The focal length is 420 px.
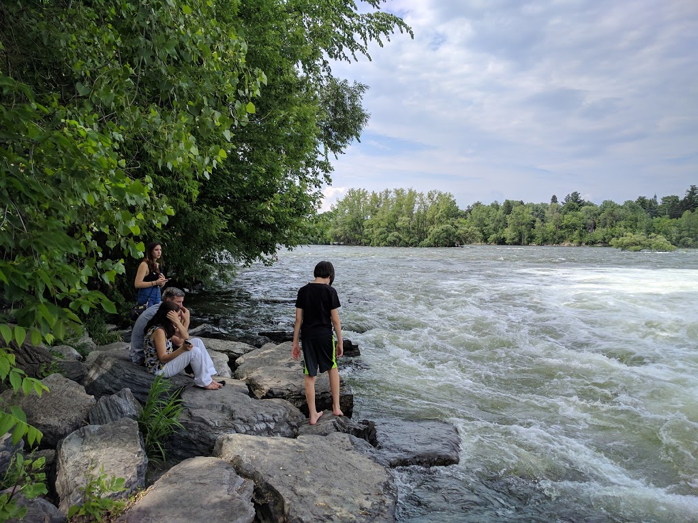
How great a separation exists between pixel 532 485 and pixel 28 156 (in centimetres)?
587

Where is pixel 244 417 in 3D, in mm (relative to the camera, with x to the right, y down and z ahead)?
(-1361, 2035, 5520)

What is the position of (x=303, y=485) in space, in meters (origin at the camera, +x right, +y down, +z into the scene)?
(-0.44, 2.18, 4.12)

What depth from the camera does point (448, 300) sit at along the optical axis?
17438 mm

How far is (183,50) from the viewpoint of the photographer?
12.0 ft

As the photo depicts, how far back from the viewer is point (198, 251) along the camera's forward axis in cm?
1317

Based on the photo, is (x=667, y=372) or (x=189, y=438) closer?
(x=189, y=438)

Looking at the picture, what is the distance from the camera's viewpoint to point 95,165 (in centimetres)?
267

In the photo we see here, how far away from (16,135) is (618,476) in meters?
6.95

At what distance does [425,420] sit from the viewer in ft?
21.6

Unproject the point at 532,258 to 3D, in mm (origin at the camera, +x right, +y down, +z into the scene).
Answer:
(20856, -350, 48344)

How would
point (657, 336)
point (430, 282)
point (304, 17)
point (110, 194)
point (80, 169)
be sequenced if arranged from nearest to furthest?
point (80, 169) → point (110, 194) → point (657, 336) → point (304, 17) → point (430, 282)

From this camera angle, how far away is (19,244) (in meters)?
2.38

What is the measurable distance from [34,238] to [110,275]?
83cm

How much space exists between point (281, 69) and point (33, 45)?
9.11m

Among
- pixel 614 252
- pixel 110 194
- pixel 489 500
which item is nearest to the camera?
pixel 110 194

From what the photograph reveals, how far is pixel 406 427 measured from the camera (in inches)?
249

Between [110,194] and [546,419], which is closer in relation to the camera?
[110,194]

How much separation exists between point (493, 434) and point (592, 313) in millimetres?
10566

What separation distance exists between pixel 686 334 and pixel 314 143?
12719 millimetres

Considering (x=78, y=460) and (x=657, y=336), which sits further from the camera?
(x=657, y=336)

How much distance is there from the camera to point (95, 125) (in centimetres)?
349

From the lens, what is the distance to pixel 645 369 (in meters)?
9.38
